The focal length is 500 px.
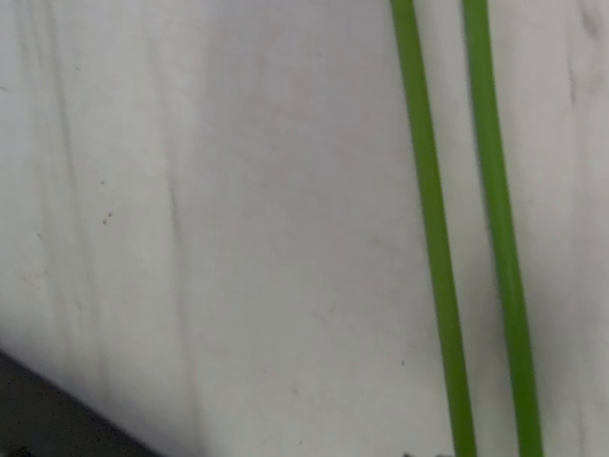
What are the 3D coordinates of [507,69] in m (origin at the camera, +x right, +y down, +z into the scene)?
(0.041, -0.030, 0.094)

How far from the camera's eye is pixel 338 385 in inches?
4.92

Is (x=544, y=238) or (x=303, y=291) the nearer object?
(x=544, y=238)

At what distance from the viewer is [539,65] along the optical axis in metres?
0.091

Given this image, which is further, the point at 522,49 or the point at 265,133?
the point at 265,133

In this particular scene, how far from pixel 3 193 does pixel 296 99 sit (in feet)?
0.314

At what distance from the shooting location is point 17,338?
0.565ft

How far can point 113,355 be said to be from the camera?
0.512 ft

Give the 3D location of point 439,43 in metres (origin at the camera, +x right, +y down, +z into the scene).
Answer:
(0.028, -0.036, 0.100)

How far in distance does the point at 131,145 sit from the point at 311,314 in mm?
63

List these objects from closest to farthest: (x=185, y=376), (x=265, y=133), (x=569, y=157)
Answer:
(x=569, y=157) < (x=265, y=133) < (x=185, y=376)

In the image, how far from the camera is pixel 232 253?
13.3 centimetres

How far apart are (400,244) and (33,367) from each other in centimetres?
11.9

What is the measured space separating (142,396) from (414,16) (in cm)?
11.8

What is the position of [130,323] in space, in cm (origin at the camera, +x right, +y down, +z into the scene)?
(-4.4, 2.3, 15.1)

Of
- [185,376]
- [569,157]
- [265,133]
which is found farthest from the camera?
[185,376]

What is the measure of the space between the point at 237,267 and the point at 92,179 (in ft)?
0.156

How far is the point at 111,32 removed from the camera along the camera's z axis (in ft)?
0.459

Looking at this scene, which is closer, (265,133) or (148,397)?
(265,133)

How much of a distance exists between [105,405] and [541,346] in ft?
0.399

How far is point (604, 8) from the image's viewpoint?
83 millimetres

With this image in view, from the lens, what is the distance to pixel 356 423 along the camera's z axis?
0.124 metres

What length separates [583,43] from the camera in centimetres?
8.6
